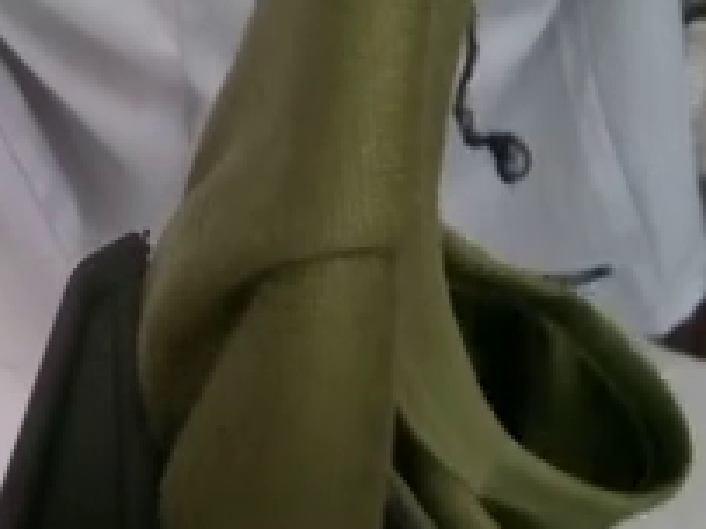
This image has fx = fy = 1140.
Q: Is the spot at [206, 67] more than 400 millimetres from where the picture was taken?
A: yep
Q: the camera and the spot at [592, 140] more than 600 millimetres apart?
A: yep
Q: What is the distance between the camera and the spot at [33, 161]?
A: 828 millimetres
Q: distance from camera to the spot at [147, 60]?
A: 752 millimetres
Q: How far does the spot at [554, 220] lie from the point of view of this shot?
A: 926 millimetres
